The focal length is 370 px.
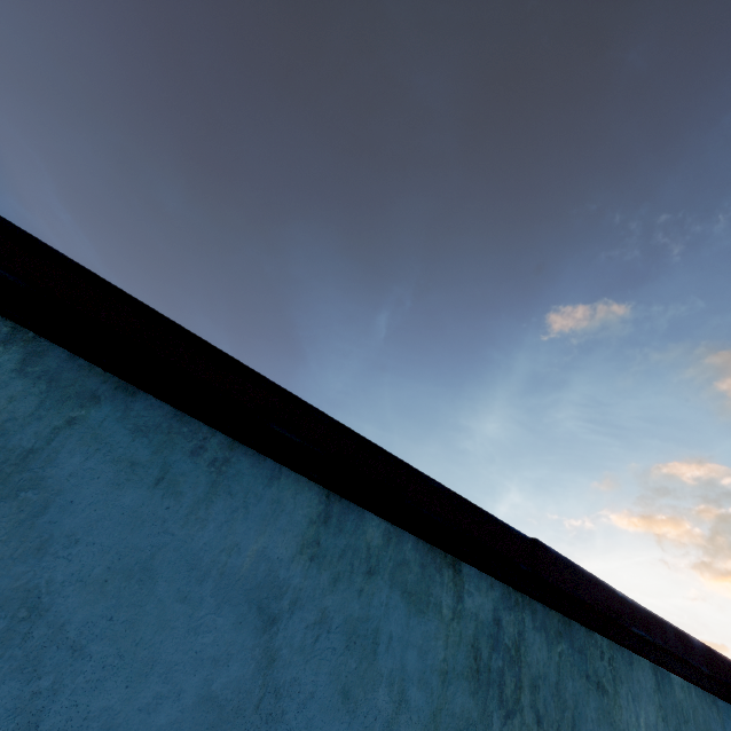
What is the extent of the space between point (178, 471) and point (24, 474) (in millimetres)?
407

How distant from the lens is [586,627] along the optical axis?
211cm

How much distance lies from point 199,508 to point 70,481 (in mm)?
391

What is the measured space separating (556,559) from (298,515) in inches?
60.8

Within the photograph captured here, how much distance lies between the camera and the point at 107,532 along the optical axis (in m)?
1.13

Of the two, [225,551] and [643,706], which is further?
[643,706]

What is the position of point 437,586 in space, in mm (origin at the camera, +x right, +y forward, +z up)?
(329, 1685, -1020)

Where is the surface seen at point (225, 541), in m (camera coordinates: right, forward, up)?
(-0.50, 1.29, -0.62)

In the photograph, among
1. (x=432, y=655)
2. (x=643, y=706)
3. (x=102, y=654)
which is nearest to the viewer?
(x=102, y=654)

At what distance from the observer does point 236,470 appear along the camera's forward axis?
140 centimetres

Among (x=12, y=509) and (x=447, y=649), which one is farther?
(x=447, y=649)

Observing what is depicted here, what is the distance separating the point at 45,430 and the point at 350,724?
1427mm

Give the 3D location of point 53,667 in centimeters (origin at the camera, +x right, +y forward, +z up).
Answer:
(-82, 97, -80)

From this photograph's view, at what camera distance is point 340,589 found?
144 centimetres

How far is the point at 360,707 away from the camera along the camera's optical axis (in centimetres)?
132

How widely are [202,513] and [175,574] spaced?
19 centimetres

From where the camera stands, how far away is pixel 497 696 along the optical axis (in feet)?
5.38

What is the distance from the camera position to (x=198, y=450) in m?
1.36

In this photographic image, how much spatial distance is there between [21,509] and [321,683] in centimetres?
112

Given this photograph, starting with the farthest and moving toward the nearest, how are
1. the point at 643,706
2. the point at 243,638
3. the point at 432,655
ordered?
the point at 643,706
the point at 432,655
the point at 243,638

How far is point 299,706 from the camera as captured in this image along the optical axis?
123 centimetres

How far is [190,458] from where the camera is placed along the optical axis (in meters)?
1.33

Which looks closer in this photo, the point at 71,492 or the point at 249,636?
the point at 71,492
